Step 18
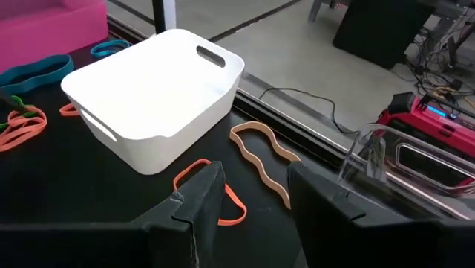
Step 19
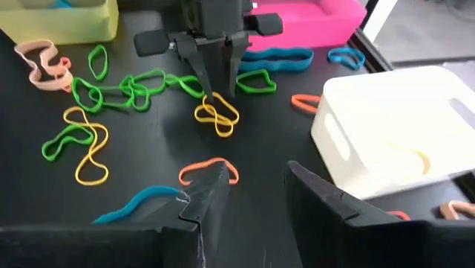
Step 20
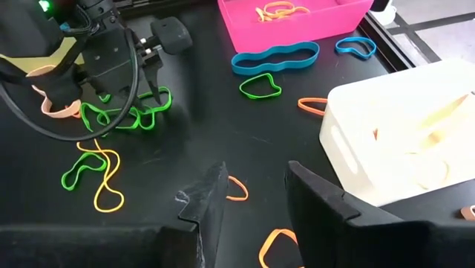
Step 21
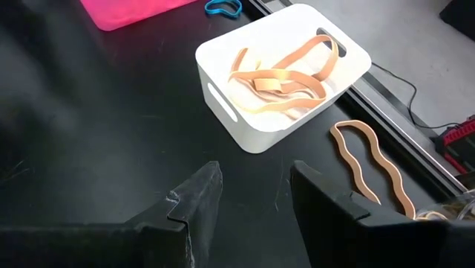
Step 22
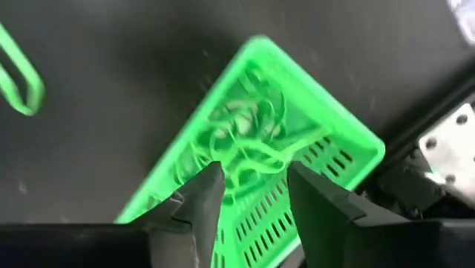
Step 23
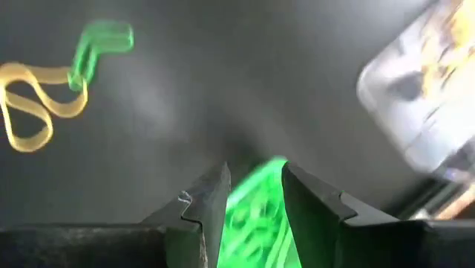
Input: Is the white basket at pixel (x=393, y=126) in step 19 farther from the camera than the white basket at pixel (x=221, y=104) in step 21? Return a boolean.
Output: True
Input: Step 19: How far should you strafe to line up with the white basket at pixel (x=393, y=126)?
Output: Right 8.8in.
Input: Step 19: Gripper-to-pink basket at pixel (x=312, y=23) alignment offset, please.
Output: Right 4.8in and up 3.4in.
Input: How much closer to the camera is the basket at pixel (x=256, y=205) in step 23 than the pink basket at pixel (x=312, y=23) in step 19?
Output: 7.5in.
